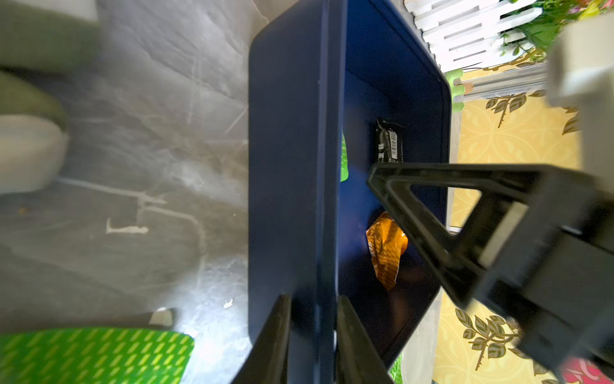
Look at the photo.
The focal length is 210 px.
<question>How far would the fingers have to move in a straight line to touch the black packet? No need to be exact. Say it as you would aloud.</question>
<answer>seventeen centimetres</answer>
